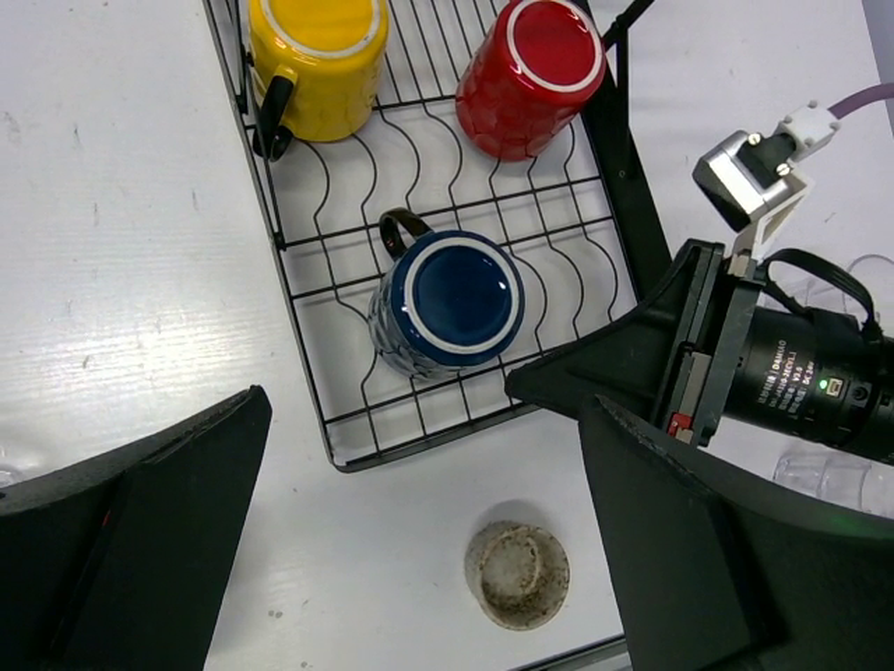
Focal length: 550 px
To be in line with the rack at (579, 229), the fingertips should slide 11.7 centimeters to the right.
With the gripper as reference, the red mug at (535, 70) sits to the right.
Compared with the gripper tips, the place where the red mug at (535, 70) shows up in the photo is higher.
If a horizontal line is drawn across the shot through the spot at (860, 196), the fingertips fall below it.
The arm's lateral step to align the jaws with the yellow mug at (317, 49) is 7.2 centimeters to the left.
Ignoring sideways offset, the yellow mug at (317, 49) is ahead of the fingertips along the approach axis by 25.1 centimeters.
